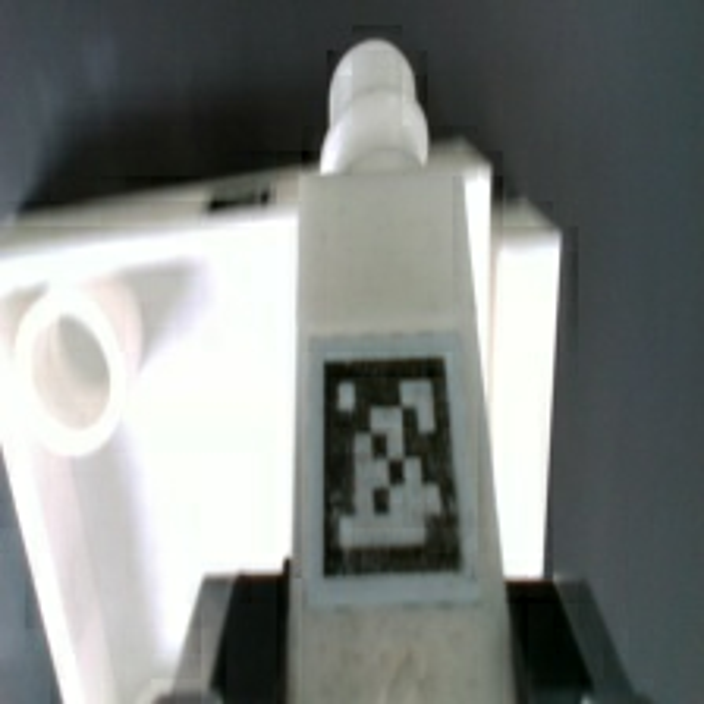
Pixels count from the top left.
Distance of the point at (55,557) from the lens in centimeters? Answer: 20.5 centimetres
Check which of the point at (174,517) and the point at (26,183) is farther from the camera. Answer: the point at (174,517)
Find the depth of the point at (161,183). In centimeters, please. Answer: 17.8 centimetres
